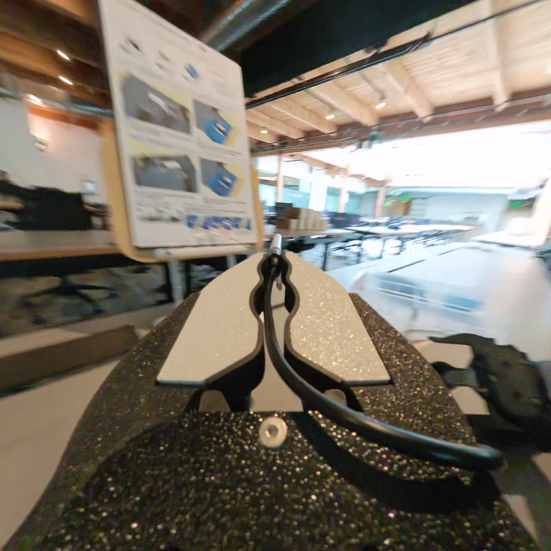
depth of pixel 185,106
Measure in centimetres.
48.0 centimetres.
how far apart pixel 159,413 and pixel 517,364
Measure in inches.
14.1 inches.
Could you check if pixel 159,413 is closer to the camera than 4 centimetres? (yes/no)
No.
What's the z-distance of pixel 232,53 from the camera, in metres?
3.027 metres.
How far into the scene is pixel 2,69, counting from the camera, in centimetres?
416.6 centimetres.
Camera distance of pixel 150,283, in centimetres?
280.6 centimetres.
